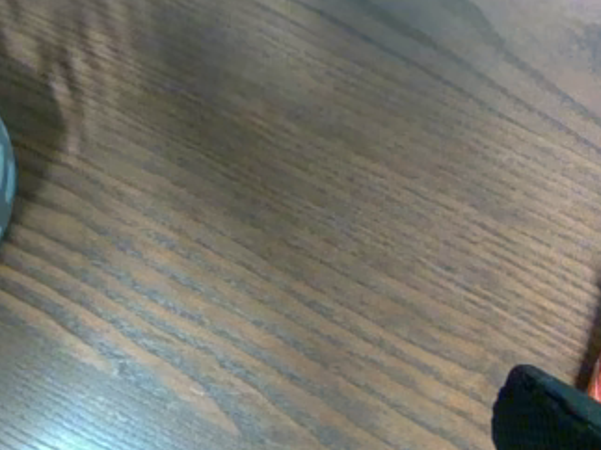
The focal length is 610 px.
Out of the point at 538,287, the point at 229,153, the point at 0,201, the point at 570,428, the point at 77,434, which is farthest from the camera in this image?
the point at 538,287

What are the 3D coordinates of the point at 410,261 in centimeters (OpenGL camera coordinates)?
(5.0, -1.6, -29.5)

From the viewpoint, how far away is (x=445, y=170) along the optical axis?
0.306 meters

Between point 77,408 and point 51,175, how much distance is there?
0.341 ft

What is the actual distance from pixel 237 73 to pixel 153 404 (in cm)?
15.8

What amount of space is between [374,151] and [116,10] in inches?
5.68

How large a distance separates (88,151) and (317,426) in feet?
0.529

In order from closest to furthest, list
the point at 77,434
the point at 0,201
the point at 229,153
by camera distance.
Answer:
the point at 0,201 < the point at 77,434 < the point at 229,153

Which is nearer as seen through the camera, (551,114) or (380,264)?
(380,264)

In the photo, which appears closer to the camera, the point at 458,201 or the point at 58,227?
the point at 58,227

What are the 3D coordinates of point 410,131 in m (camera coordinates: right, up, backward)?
(0.052, 0.046, -0.305)

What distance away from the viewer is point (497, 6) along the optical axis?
0.325m

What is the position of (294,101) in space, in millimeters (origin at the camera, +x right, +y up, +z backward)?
(-3, 60, -295)

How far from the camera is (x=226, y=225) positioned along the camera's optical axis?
279 millimetres

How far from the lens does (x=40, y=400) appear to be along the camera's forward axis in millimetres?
251

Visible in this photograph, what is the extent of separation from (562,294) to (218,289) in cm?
16.3

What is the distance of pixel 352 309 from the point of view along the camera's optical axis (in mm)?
286

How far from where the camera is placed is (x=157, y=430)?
0.260 meters

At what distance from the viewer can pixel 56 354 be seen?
25.5 centimetres

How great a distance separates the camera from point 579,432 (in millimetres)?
84

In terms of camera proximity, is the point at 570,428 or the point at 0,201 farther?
the point at 0,201

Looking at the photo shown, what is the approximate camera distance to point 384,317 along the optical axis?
28.9cm

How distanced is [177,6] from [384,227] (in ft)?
0.484
